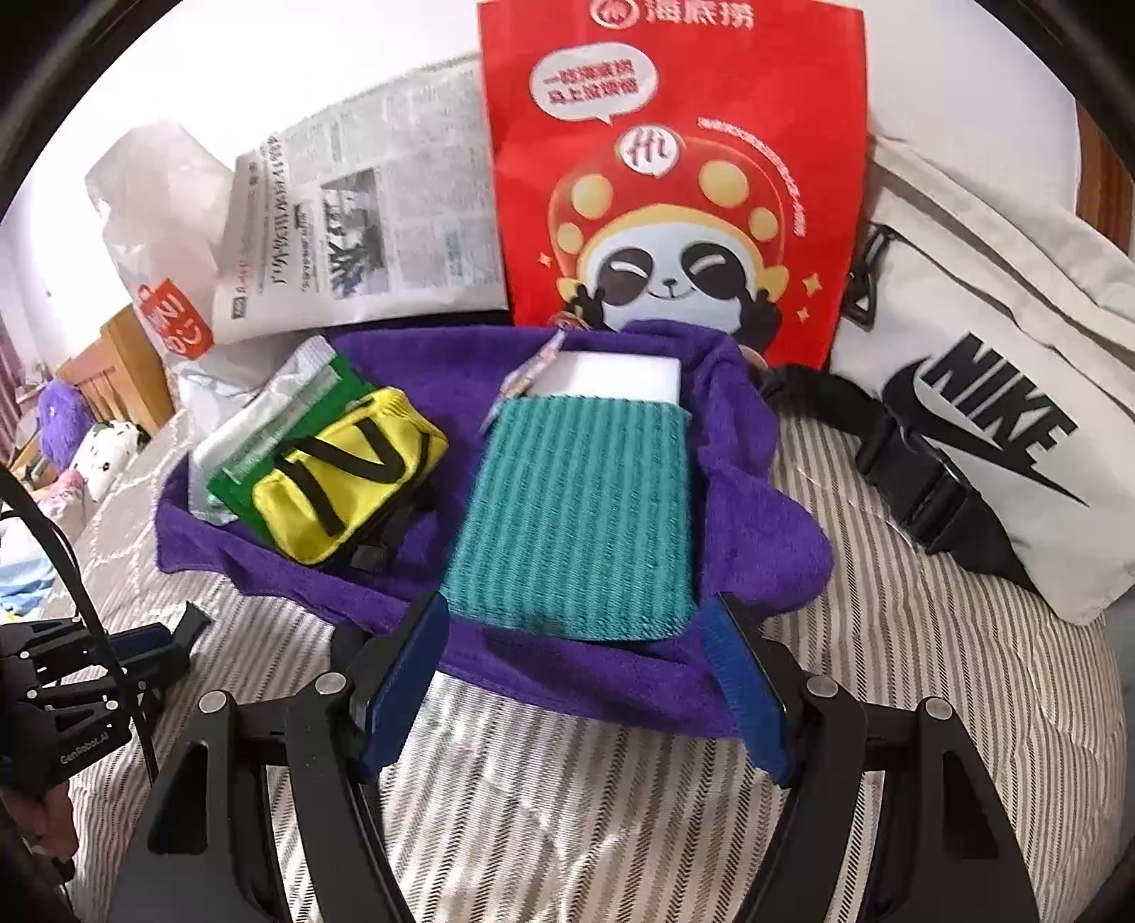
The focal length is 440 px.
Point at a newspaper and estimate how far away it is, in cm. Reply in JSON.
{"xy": [369, 235], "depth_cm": 26.9}
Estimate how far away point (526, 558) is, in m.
0.149
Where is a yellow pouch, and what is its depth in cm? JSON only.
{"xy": [341, 490], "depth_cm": 19.7}
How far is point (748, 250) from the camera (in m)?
0.218
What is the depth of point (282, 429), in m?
0.216
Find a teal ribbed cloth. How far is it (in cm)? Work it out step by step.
Location: (575, 519)
Edge pixels: (467, 519), (689, 519)
Size in the image = 689 - 467 = 222 px
Real size ≈ 8.3 cm
Depth = focal length · real size / size in the image = 440 · 8.3 / 222 = 16.5 cm
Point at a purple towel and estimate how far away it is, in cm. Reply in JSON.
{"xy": [767, 540], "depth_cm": 14.9}
